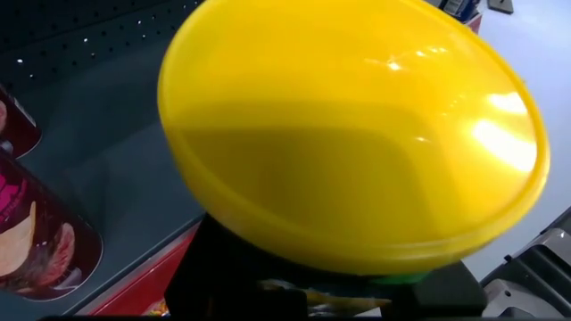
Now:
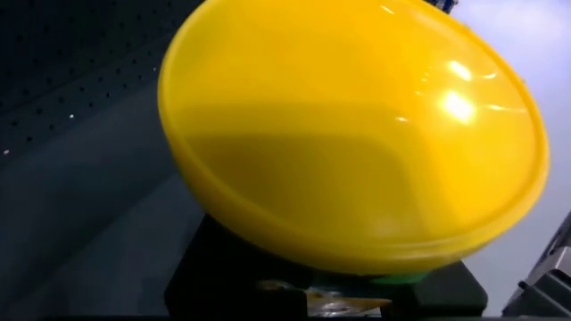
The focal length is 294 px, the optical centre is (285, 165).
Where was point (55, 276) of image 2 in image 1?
[101, 155]
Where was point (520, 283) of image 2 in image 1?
[506, 257]
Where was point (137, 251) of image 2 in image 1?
[167, 149]
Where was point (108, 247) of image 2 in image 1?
[144, 142]
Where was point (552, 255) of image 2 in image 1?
[543, 234]
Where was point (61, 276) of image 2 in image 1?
[105, 156]
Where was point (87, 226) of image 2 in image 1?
[129, 125]
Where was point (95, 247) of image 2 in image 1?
[133, 140]
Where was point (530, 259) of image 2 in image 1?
[522, 236]
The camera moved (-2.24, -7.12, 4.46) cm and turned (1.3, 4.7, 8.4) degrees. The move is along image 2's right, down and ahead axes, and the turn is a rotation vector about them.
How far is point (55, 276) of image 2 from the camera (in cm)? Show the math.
In image 1: (101, 155)
Lens distortion: small
Corrected for the turn = (101, 155) rotated by (-1.3, -4.7, -8.4) degrees = (67, 192)
Parallax in y = 192 - 276 = -84 px
Pixels from centre = 192 - 165 = 27 px
Depth = (focal length × move down - pixels from centre × move ahead) / parallax = (294 × (-7.12) - 27 × 4.46) / (-84) = (-2093.28 - 120.42) / (-84) = -2213.7 / (-84) = 26.4 cm
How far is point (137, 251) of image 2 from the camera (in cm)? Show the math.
In image 1: (167, 149)
Lens distortion: small
Corrected for the turn = (167, 149) rotated by (-1.3, -4.7, -8.4) degrees = (137, 175)
Parallax in y = 175 - 251 = -76 px
Pixels from centre = 175 - 165 = 10 px
Depth = (focal length × move down - pixels from centre × move ahead) / parallax = (294 × (-7.12) - 10 × 4.46) / (-76) = (-2093.28 - 44.6) / (-76) = -2137.88 / (-76) = 28.1 cm
